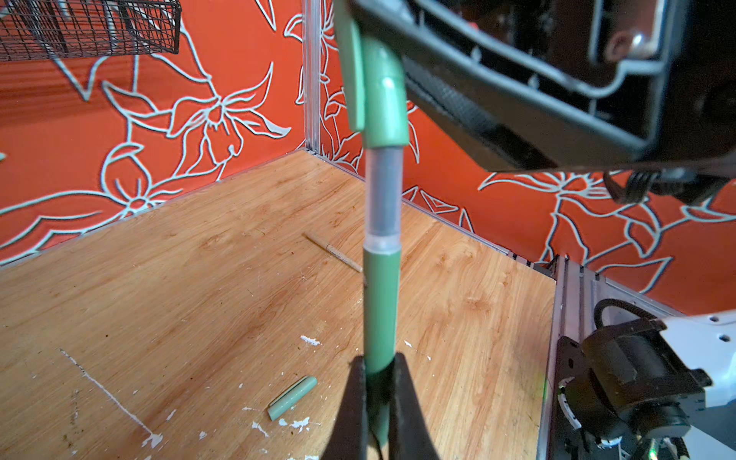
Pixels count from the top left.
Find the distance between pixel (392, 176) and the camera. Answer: Looks like 0.073 meters.
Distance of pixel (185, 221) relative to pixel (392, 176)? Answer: 0.556 meters
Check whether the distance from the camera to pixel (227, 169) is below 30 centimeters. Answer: Nope
